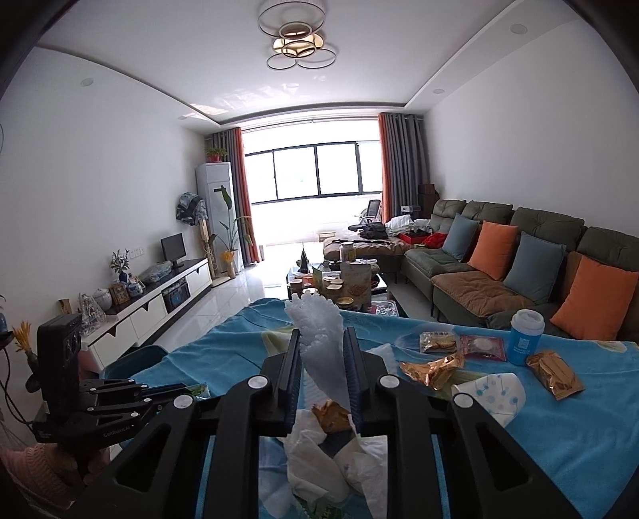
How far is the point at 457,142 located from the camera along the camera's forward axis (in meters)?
2.250

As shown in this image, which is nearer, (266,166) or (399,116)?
(399,116)

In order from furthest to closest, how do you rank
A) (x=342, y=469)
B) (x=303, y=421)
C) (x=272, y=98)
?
(x=272, y=98), (x=303, y=421), (x=342, y=469)

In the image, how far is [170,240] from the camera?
95.20 inches

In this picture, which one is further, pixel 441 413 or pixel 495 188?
pixel 495 188

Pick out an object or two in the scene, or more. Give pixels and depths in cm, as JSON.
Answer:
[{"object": "cluttered coffee table", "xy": [338, 282], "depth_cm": 116.0}, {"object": "crushed paper cup", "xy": [497, 393], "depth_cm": 19.3}, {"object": "blue cup", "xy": [525, 339], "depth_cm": 24.4}, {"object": "sofa", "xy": [481, 293], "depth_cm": 116.3}]

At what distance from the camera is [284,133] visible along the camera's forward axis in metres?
4.009

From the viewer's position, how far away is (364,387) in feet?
0.250

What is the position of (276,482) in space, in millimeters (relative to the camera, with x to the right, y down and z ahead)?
(-42, 194, 167)

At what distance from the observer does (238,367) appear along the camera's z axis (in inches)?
13.78

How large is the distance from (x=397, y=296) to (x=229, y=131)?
340.6 cm

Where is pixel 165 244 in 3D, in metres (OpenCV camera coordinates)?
(-1.738, -0.354, 2.314)

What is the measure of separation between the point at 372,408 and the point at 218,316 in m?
2.297

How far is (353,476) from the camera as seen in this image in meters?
0.143

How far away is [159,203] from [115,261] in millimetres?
1001

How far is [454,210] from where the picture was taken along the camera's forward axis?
7.212ft

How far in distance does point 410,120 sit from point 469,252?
247.2cm

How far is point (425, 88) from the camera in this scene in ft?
6.728
